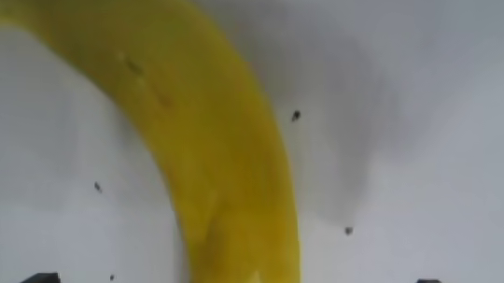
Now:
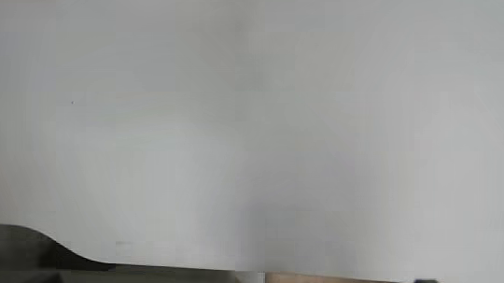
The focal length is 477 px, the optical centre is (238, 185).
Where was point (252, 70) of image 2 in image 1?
out of view
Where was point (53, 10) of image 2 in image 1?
out of view
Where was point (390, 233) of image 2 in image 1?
out of view
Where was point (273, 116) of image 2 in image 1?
out of view
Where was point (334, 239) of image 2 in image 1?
out of view
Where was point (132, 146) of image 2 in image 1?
out of view
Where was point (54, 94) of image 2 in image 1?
out of view
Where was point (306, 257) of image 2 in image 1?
out of view
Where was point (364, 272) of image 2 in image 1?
out of view
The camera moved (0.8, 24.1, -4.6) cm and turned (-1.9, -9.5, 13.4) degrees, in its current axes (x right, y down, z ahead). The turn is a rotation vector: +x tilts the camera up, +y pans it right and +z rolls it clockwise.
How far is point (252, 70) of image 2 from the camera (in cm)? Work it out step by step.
Match in image 1: out of view, so can't triangulate
Depth by eye ~ 26.3 cm
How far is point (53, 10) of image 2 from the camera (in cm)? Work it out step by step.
Match in image 1: out of view, so can't triangulate
Depth by eye ~ 26.7 cm
